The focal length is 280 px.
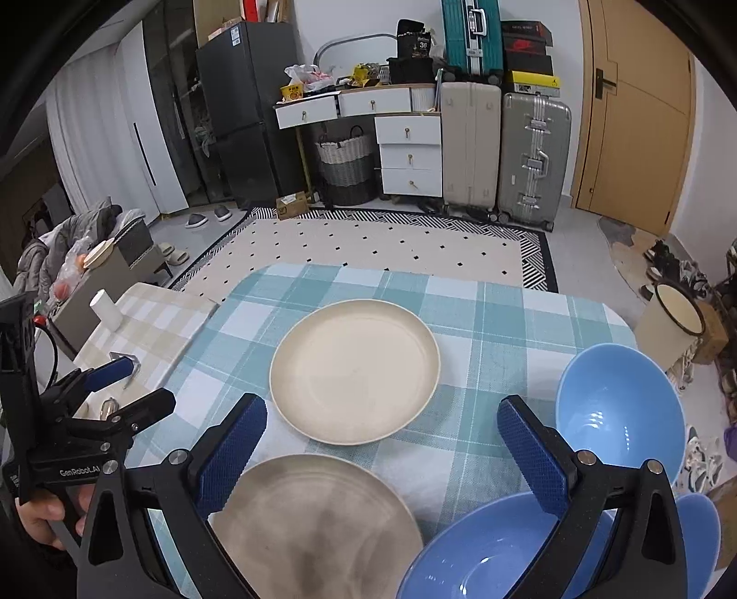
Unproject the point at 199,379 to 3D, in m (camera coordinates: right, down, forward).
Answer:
(-0.322, 0.107, 0.416)

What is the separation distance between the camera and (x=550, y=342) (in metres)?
0.38

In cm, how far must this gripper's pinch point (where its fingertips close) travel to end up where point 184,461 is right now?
9.1

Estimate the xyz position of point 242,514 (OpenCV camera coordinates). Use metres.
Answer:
(-0.156, 0.220, 0.232)

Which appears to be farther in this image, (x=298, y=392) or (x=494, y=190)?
(x=494, y=190)

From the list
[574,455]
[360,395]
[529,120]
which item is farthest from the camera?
[529,120]

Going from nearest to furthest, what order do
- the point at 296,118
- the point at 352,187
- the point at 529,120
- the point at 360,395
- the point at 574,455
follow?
1. the point at 574,455
2. the point at 360,395
3. the point at 529,120
4. the point at 296,118
5. the point at 352,187

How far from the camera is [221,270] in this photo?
5.260 feet

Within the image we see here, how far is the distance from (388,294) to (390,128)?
147.2cm

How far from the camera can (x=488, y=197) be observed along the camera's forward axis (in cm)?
156.3

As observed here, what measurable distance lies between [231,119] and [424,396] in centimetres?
237.1

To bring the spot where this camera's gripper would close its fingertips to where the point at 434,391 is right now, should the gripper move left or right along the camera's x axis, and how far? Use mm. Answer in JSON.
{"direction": "right", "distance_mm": 60}

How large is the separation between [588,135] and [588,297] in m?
1.36

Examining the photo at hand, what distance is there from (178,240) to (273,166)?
119.4cm

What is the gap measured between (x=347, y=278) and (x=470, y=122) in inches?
54.04

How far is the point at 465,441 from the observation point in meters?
0.30

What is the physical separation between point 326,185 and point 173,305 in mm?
1569

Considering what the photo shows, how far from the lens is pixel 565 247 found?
1.43 meters

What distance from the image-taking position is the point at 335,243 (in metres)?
1.62

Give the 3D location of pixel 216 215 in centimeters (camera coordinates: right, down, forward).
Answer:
(-156.0, -97.9, 221.8)

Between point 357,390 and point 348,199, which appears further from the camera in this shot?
point 348,199

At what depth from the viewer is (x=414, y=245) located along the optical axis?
1.52 meters

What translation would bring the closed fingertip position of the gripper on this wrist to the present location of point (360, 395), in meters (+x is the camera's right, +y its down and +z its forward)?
(-0.029, 0.063, 0.231)

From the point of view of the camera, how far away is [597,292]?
115.2 centimetres

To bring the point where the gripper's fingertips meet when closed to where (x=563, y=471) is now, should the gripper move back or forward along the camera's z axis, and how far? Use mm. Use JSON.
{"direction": "back", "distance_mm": 69}

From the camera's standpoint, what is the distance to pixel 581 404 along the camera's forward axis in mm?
278

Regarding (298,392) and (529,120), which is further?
(529,120)
